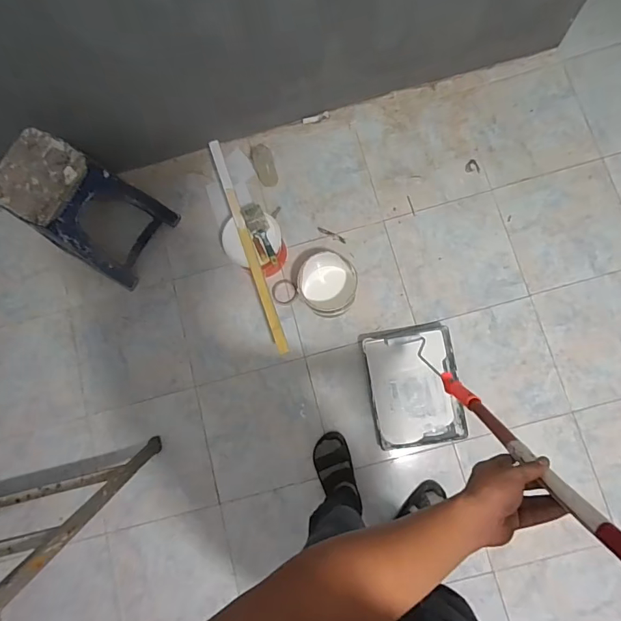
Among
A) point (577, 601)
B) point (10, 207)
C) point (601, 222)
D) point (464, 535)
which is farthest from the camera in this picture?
point (601, 222)

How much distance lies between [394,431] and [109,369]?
3.199 feet

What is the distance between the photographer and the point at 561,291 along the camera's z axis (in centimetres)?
141.3

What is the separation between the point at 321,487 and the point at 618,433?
3.087ft

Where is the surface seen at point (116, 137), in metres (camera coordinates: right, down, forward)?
(-0.554, -0.494, 1.228)

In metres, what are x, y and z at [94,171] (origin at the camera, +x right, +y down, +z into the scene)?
(-0.582, -0.375, 1.158)

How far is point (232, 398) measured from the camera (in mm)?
1413

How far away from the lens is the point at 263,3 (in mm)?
1216

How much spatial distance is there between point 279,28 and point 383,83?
1.228 ft

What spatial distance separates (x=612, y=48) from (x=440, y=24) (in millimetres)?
728

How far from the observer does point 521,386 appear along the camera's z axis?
1.38 meters

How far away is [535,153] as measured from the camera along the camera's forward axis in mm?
1475

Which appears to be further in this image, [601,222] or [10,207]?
[601,222]

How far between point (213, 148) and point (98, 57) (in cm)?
37.3

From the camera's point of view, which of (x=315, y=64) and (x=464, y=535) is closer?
(x=464, y=535)

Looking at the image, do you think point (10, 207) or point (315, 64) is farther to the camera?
point (315, 64)

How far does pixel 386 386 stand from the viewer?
4.462ft

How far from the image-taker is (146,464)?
1388 mm

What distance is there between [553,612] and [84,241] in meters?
1.74

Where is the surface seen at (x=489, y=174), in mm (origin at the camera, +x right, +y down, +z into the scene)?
(616, -468, 1480)

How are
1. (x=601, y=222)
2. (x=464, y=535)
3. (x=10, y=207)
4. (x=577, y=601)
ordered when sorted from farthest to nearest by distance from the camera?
(x=601, y=222), (x=577, y=601), (x=10, y=207), (x=464, y=535)

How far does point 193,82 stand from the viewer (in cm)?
126.6

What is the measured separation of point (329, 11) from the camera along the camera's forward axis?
50.06 inches
